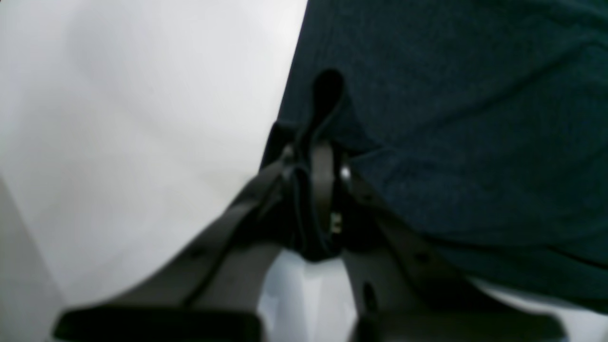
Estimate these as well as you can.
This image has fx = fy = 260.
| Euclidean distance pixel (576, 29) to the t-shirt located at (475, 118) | 11.8 centimeters |
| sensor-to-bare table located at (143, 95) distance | 17.2 centimeters |
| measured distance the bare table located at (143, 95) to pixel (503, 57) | 24.9 centimeters |
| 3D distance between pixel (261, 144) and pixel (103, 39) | 12.8 centimeters |
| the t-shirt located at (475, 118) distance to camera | 17.0 centimeters |
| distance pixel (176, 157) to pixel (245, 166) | 4.6 centimeters |
